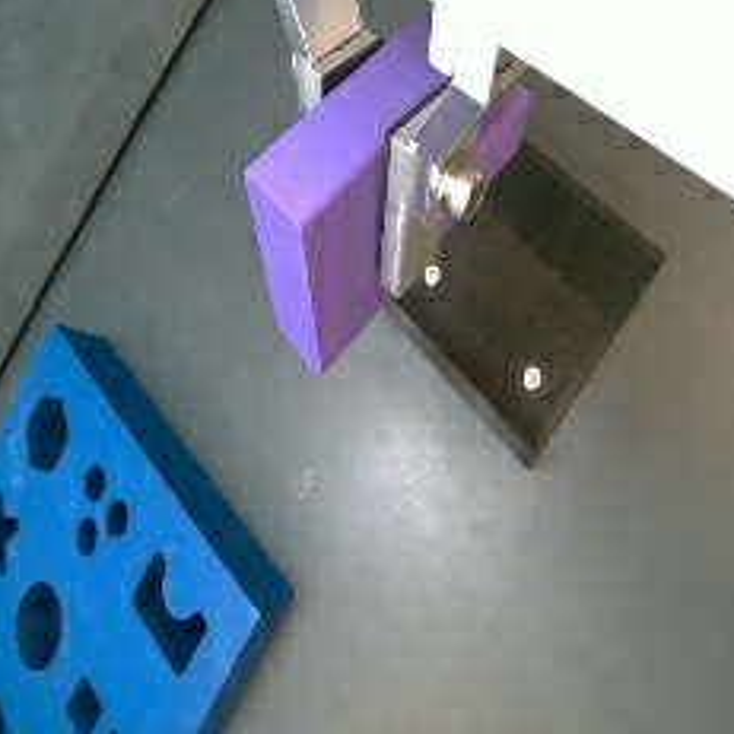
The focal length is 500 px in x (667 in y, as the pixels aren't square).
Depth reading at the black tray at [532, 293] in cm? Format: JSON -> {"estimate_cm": 29.5}
